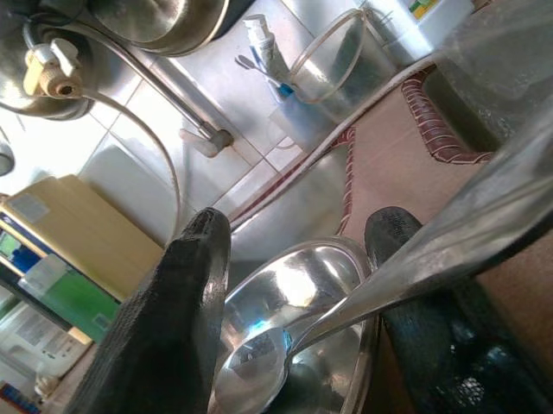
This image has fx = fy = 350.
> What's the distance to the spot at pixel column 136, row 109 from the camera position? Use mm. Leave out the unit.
607
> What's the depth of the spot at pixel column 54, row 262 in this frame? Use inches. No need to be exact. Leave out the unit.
20
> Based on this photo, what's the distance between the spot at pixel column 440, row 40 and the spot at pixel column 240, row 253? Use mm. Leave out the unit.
409
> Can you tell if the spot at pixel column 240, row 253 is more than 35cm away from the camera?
yes
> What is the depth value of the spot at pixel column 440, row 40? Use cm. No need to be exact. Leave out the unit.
37
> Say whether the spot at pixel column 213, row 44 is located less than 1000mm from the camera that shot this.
yes
